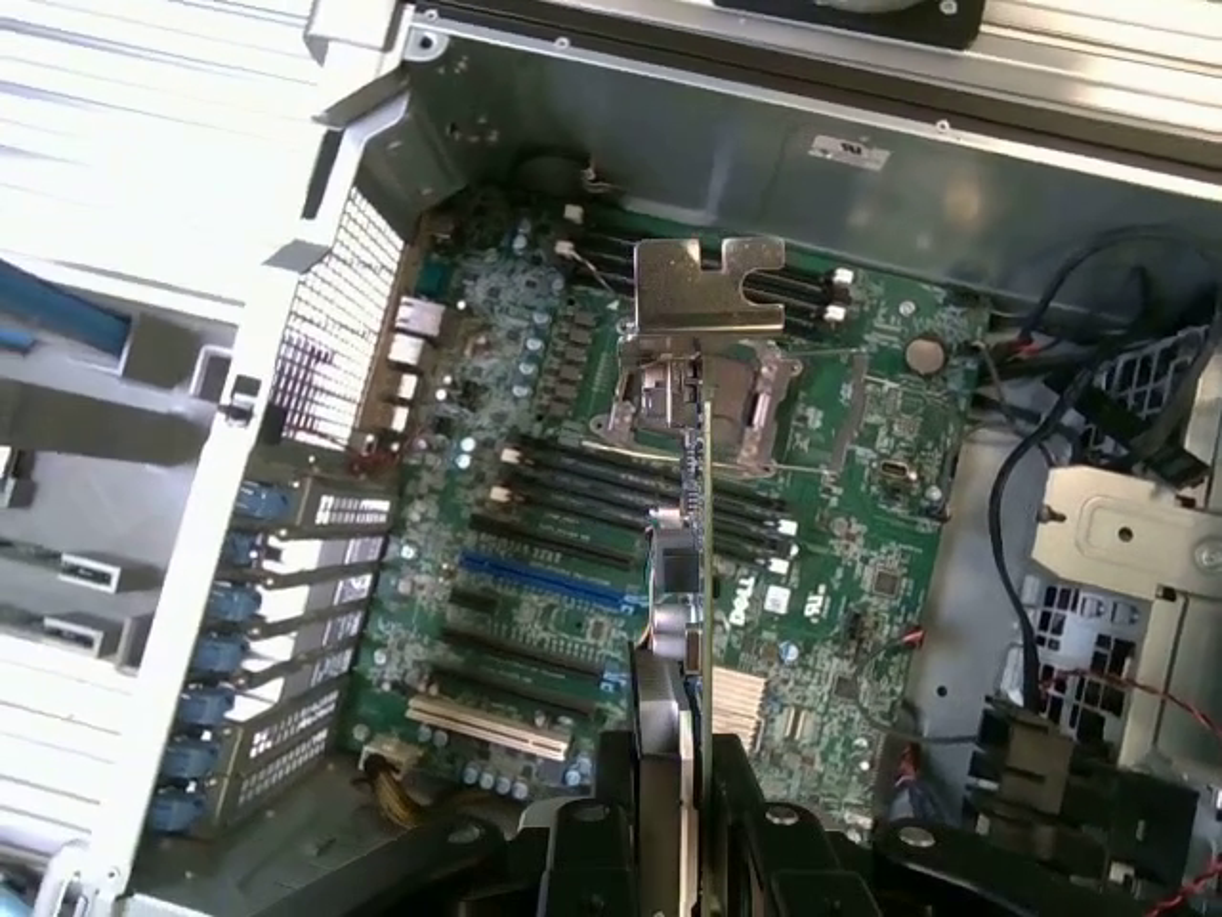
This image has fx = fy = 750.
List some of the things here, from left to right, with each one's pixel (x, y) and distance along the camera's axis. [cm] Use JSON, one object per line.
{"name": "metal computer case", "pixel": [419, 106], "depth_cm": 29.8}
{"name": "green computer motherboard", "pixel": [505, 618], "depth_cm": 40.2}
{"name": "black cable", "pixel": [995, 501], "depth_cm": 34.6}
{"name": "black cable", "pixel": [1043, 363], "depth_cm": 39.4}
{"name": "black cable", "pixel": [1104, 241], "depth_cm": 30.6}
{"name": "black cable", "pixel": [1146, 297], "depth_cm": 34.2}
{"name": "black cable", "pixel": [1173, 415], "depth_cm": 30.7}

